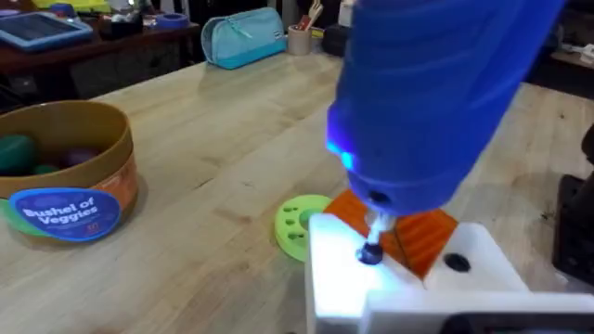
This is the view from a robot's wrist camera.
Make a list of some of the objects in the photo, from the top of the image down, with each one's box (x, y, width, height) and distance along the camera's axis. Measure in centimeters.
- blue electric screwdriver: [327, 0, 237, 232], 8.5 cm
- teal pencil case: [201, 7, 86, 63], 74.6 cm
- tablet: [0, 12, 93, 40], 105.6 cm
- blue tape roll: [156, 13, 33, 16], 134.2 cm
- beige pencil cup: [288, 25, 24, 31], 84.6 cm
- brown toy basket: [0, 101, 137, 142], 38.9 cm
- black plastic part: [552, 175, 42, 110], 39.2 cm
- green plastic disc: [275, 195, 56, 67], 37.3 cm

